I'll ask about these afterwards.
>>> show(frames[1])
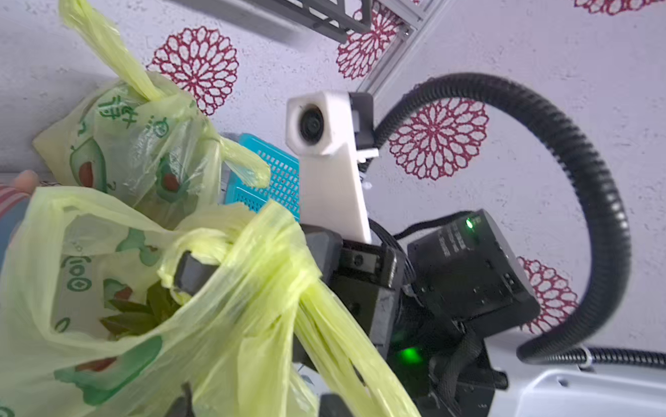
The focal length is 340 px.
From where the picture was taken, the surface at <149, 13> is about 39.8cm away.
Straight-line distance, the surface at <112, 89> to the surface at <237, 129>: 37.5cm.
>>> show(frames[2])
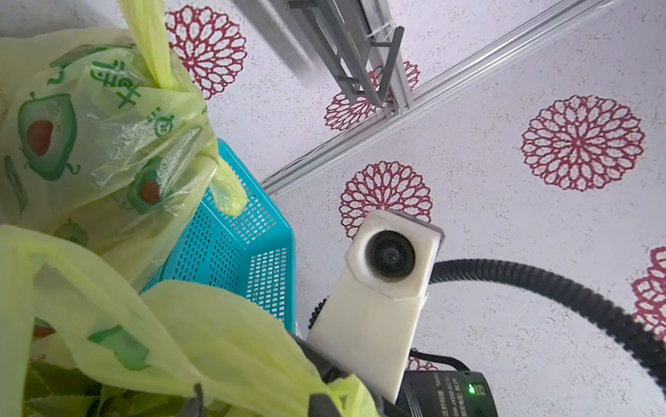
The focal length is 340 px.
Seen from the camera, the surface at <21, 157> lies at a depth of 22.4cm.
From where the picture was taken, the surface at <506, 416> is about 72.1cm away.
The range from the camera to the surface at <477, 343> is 74.4cm.
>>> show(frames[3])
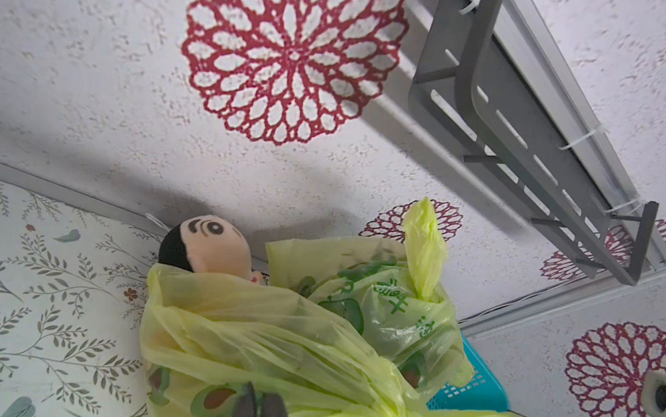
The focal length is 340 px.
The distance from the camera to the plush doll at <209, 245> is 36.4cm.
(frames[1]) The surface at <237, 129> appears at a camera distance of 67.6cm.
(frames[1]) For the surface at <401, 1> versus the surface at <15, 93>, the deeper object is the surface at <401, 1>.
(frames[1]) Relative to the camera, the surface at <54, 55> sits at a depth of 34.8cm.
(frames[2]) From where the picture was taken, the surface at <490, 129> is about 77.2cm away.
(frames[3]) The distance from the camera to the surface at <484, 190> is 53.5cm.
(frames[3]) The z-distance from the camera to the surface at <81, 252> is 33.5cm.
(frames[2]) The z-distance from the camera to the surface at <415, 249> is 15.6cm.
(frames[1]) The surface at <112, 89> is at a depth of 30.4cm.
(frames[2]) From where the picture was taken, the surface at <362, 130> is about 83.0cm away.
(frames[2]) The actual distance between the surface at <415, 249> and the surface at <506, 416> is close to 73.0cm.
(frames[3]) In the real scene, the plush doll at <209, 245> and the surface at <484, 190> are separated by 39.4cm, point to point.
